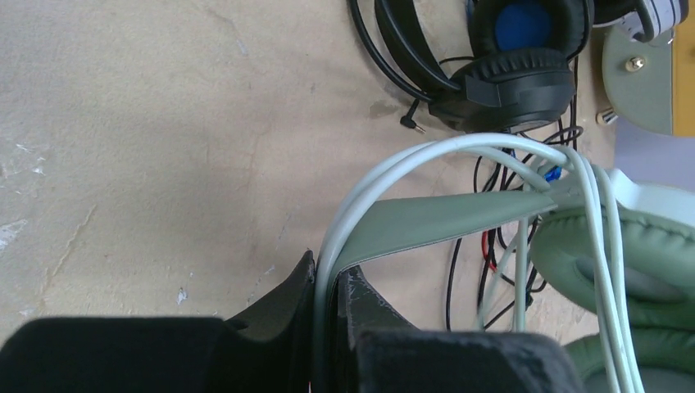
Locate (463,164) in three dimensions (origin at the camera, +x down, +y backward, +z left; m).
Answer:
(-0.035, -0.354, -0.111)

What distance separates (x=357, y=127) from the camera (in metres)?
0.27

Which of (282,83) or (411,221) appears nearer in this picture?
(411,221)

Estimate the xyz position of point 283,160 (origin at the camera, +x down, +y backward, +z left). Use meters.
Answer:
(-0.026, -0.233, 0.046)

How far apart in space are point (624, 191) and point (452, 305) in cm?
22.1

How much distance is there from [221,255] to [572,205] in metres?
0.19

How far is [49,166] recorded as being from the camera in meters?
0.16

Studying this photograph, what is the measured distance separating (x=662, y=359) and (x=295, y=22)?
277mm

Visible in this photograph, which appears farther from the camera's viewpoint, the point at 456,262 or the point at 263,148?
the point at 456,262

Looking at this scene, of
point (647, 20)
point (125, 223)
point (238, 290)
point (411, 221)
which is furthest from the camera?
point (647, 20)

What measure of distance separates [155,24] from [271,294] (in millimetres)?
169

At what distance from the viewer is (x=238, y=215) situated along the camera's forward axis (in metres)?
0.22

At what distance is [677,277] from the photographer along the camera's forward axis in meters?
0.15

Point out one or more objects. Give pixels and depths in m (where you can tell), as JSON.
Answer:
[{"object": "headband", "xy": [442, 229], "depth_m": 0.132}, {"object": "pale cable", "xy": [393, 164]}]

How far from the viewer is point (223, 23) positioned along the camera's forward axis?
0.677 feet

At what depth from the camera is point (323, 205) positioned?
0.829 feet

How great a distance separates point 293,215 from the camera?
9.39 inches

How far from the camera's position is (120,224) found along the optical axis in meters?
0.18
